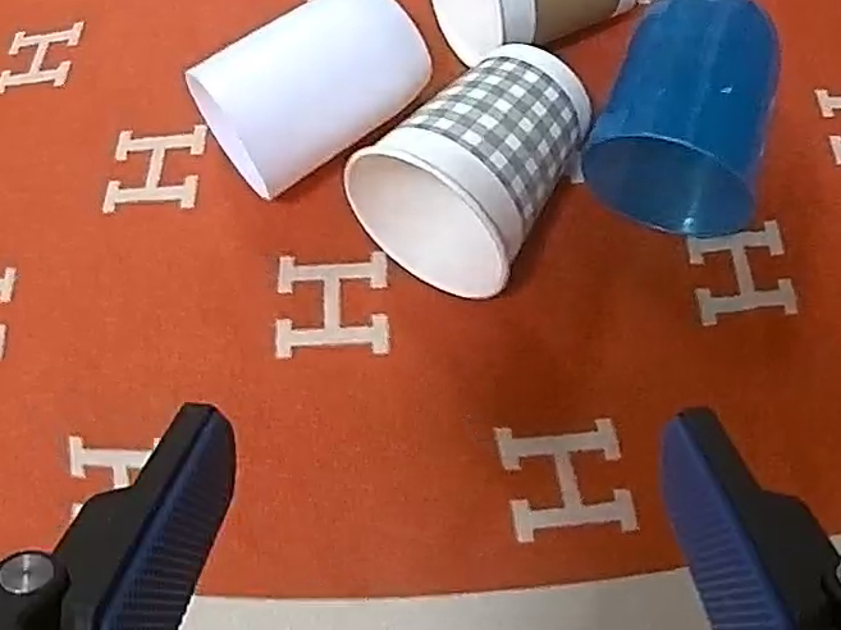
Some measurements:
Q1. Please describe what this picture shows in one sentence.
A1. Several cups, including a plain white one, a checked one and a translucent blue one, lie on their sides on an orange cloth patterned with pale H shapes, with two gripper fingers visible at the lower edges.

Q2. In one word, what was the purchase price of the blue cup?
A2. Unknown

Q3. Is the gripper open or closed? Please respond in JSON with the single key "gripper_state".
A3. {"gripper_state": "open"}

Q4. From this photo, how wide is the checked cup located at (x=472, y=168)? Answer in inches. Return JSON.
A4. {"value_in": 2.6}

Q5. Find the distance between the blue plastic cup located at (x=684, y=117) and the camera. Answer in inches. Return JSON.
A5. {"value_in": 12.1}

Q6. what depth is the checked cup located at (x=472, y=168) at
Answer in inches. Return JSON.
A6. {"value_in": 11.4}

